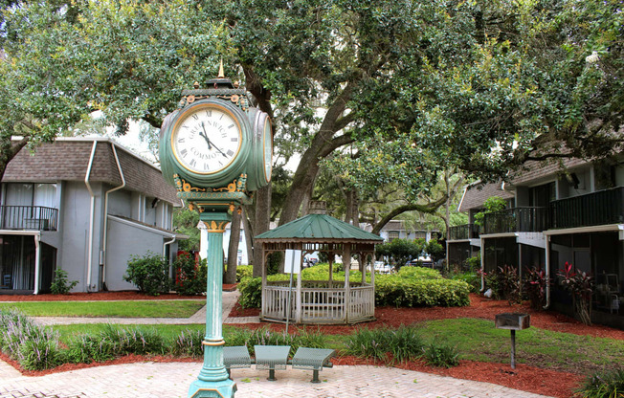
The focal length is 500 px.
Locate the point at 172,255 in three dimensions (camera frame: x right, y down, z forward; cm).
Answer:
(-758, 310, 2744)

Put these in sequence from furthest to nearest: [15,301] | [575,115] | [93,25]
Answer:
[15,301] → [93,25] → [575,115]

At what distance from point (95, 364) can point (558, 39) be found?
41.6ft

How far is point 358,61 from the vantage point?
16469 mm

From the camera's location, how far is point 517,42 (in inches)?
516

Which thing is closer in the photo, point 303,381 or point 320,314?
point 303,381

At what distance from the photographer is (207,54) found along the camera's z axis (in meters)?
13.2

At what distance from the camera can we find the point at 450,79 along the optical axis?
11.7m

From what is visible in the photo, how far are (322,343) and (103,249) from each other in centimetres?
1577

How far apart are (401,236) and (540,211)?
45151 mm

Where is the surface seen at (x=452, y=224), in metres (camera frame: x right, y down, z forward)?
(16.21, 2.93, 58.25)

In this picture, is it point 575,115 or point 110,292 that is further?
point 110,292

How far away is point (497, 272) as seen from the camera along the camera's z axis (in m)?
23.5

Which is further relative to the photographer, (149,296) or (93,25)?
(149,296)

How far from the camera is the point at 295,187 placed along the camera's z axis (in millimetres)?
18562

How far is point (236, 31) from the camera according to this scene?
1439 cm

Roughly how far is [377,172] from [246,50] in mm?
5960

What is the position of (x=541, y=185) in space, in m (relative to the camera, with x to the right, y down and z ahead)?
(10.40, -0.63, 22.88)

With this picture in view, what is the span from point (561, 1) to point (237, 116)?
36.2ft

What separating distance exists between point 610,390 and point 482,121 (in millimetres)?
6152

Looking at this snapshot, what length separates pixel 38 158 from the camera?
22.1m

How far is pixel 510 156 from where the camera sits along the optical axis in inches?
500

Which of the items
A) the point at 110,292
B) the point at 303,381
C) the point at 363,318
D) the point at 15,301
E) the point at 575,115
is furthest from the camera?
the point at 110,292
